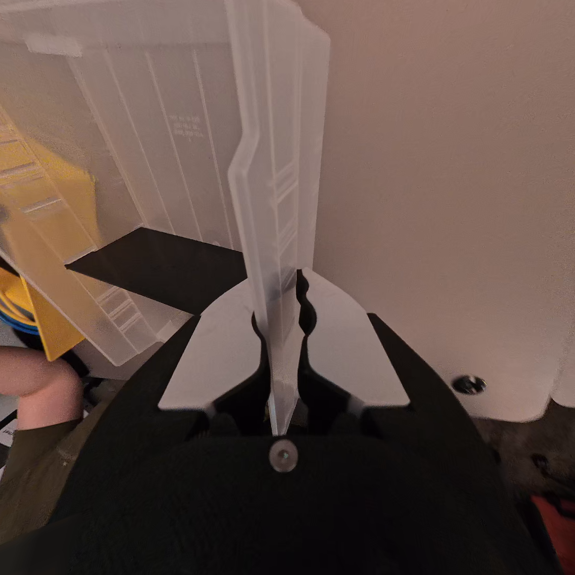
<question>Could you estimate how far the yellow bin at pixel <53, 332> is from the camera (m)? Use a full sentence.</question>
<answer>In camera coordinates, the yellow bin at pixel <53, 332> has a depth of 0.346 m.</answer>
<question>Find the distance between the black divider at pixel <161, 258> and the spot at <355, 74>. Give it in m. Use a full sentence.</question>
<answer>A string stretched from the black divider at pixel <161, 258> to the spot at <355, 74> would measure 0.196 m.</answer>
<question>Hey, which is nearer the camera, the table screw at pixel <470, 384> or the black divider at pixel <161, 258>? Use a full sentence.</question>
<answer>Between the table screw at pixel <470, 384> and the black divider at pixel <161, 258>, the one closer to the camera is the black divider.</answer>
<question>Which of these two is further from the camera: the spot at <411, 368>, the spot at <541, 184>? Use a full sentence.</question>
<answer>When the spot at <411, 368> and the spot at <541, 184> are compared by camera distance, the farther is the spot at <541, 184>.</answer>
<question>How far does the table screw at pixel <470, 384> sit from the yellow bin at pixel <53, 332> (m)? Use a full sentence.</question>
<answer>The direct distance between the yellow bin at pixel <53, 332> and the table screw at pixel <470, 384> works out to 0.563 m.</answer>
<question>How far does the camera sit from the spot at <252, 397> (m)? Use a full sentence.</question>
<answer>The spot at <252, 397> has a depth from the camera of 0.071 m.</answer>
